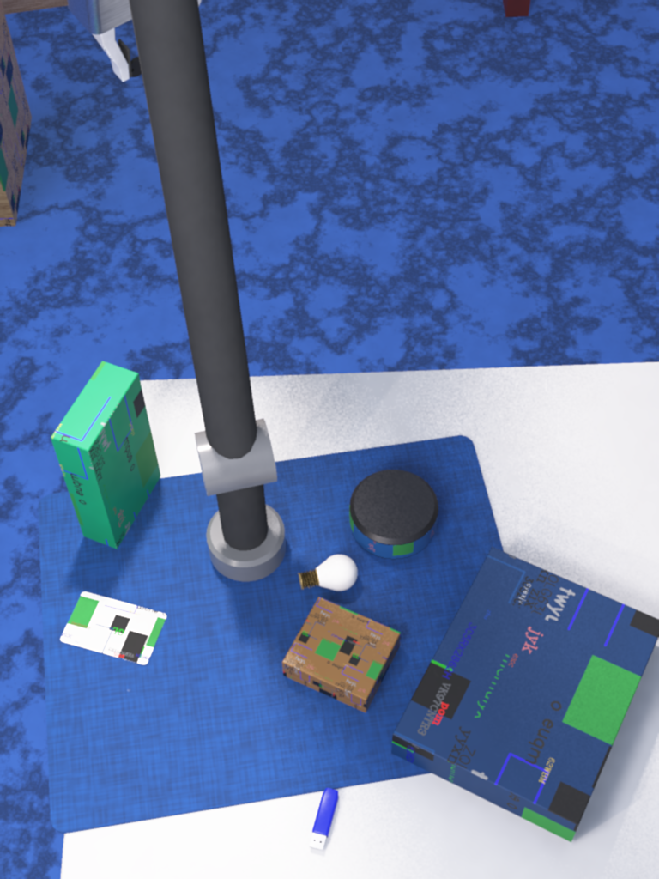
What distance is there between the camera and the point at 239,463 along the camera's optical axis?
1.090 metres

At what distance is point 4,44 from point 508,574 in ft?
6.738

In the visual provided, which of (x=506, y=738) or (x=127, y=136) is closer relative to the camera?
(x=506, y=738)

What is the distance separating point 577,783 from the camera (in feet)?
3.487

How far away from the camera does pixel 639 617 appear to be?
1149 mm

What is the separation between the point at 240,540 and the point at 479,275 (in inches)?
64.37

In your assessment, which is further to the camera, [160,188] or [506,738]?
[160,188]

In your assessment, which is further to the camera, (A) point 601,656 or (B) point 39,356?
(B) point 39,356

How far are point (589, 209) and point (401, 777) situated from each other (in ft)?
6.387

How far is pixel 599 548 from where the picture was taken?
1243 mm

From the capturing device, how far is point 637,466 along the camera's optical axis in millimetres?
1297

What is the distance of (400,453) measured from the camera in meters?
1.308

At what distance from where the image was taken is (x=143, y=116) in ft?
9.894

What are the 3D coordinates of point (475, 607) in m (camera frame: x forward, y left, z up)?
(1.157, -0.131, -0.150)

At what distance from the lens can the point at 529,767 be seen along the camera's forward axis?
1.071m

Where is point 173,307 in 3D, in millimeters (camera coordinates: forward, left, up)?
(2676, 322, 273)

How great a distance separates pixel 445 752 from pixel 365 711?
0.094m
